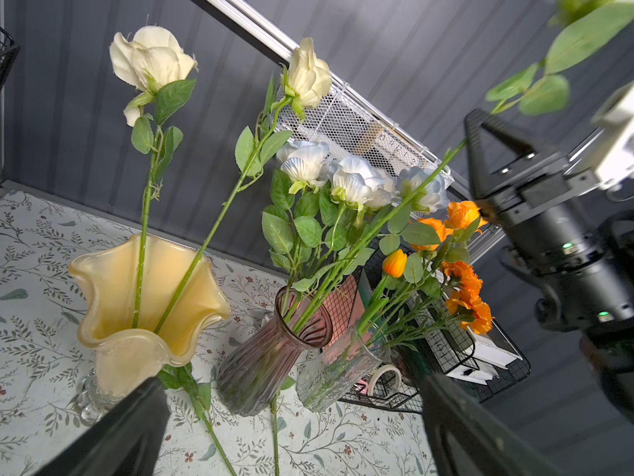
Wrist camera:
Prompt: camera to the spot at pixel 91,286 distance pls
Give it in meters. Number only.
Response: 0.213

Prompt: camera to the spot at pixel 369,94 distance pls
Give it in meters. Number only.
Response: 0.557

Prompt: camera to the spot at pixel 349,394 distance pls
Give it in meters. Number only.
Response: 0.604

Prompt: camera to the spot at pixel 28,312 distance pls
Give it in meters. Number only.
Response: 0.350

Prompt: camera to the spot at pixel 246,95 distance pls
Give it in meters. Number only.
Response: 0.517

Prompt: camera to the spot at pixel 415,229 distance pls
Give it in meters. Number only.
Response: 0.442

